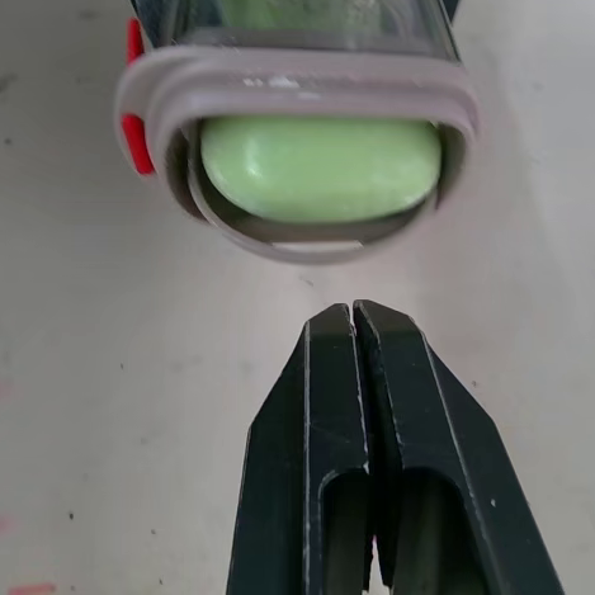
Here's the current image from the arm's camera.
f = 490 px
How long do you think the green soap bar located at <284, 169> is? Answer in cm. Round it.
4

